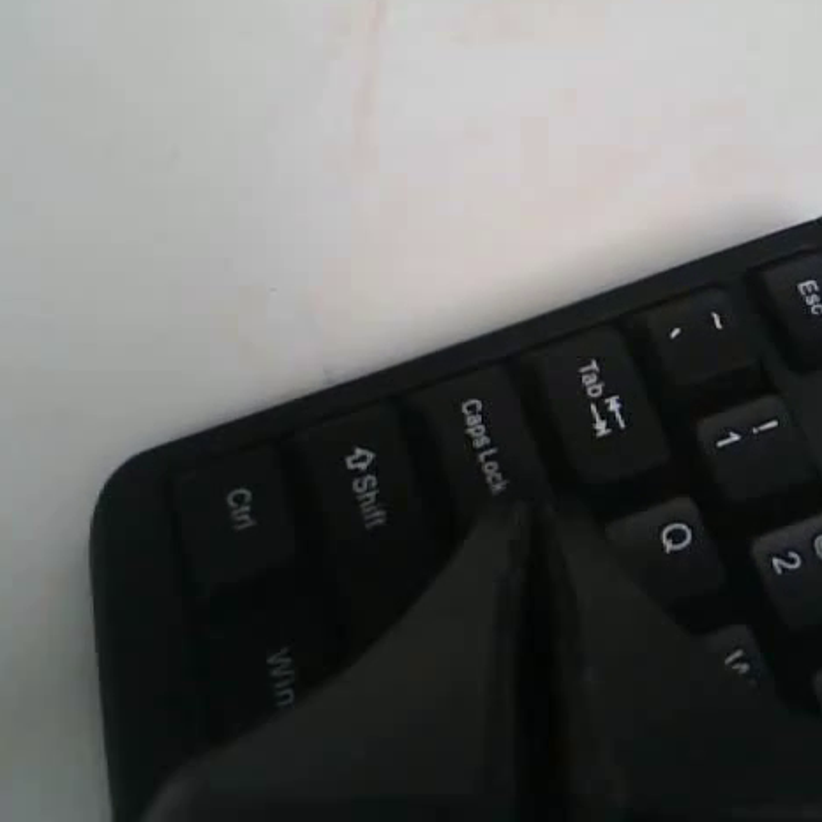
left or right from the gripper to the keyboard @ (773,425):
right
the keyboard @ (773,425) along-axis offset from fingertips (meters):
0.020
